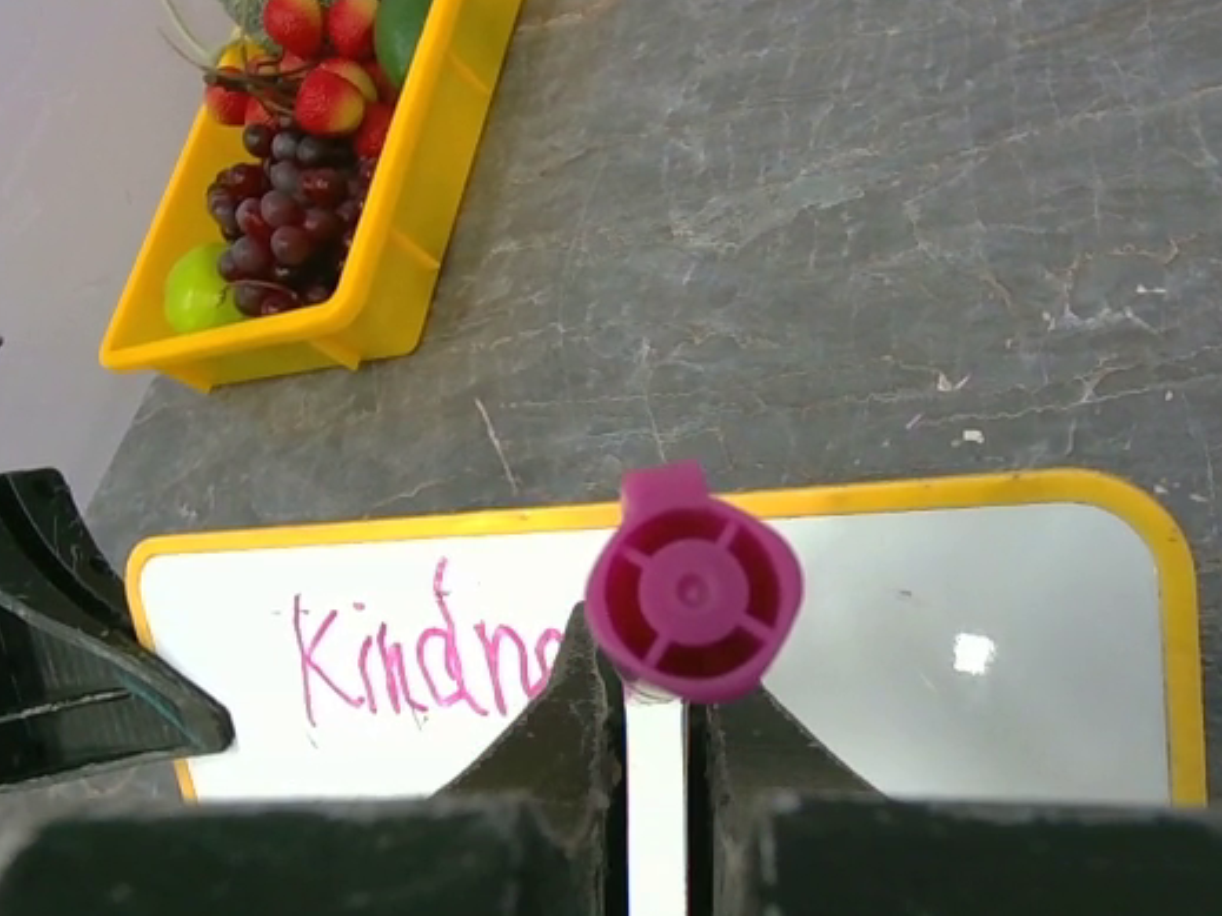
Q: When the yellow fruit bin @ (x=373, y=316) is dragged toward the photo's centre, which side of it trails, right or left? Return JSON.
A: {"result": "left"}
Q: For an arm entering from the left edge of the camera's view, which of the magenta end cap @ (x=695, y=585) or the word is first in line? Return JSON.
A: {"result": "the word"}
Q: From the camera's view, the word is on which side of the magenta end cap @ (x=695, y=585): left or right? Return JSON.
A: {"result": "left"}
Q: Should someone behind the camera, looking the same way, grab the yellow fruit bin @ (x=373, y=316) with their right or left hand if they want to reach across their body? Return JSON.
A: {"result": "right"}
